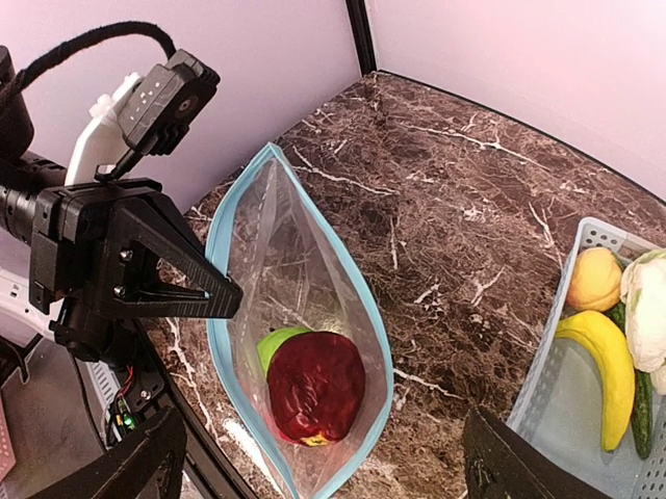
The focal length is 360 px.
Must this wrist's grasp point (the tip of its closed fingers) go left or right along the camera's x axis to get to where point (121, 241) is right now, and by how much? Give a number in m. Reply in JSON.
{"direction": "left", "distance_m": 0.100}

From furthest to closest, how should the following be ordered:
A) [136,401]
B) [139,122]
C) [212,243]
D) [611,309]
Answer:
[136,401]
[611,309]
[212,243]
[139,122]

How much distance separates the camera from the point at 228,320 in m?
0.186

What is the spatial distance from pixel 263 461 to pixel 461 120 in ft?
2.049

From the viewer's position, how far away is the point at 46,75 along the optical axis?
0.366 m

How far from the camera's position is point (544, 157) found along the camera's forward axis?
0.504m

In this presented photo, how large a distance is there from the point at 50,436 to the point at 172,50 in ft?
2.032

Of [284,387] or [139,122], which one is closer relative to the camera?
[139,122]

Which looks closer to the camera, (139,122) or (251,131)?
(139,122)

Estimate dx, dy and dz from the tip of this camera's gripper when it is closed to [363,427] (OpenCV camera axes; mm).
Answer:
(24, 55, 102)

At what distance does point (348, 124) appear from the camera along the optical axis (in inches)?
25.65

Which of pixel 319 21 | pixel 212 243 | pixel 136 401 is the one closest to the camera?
pixel 212 243

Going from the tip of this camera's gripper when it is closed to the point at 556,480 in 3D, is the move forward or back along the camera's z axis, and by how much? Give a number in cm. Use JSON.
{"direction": "back", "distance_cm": 4.2}

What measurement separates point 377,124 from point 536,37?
0.334 metres

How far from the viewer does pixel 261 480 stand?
13.47 inches

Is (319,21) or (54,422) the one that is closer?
(54,422)

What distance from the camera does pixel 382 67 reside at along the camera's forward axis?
764 mm

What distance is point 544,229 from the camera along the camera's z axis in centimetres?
43.6

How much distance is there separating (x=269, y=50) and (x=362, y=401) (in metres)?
0.630

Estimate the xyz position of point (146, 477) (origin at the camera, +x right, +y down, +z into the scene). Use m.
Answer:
(-0.044, 0.057, 0.069)

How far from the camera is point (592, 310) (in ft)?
1.063

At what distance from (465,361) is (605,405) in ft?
0.562

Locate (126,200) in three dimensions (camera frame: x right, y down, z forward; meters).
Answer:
(-0.098, -0.025, 0.158)

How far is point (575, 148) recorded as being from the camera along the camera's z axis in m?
0.515

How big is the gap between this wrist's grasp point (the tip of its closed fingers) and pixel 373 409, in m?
0.113

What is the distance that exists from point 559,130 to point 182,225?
0.639m

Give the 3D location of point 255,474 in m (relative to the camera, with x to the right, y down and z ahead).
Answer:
(-0.078, 0.257, 0.348)
